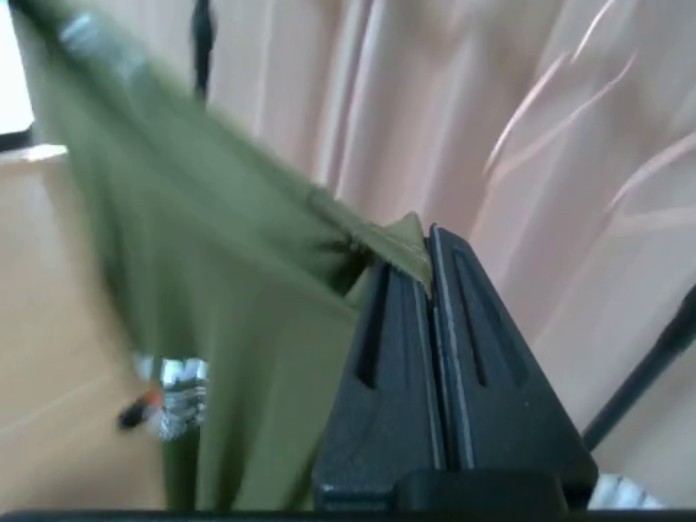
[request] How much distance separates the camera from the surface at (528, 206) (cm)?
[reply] 71.8cm, roughly.
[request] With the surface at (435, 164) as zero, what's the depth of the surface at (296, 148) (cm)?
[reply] Roughly 13.9cm farther from the camera.
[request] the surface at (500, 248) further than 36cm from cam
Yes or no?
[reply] Yes.
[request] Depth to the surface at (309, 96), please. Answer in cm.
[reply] It's 83.4cm away.
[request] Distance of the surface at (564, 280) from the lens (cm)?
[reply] It's 73.2cm away.
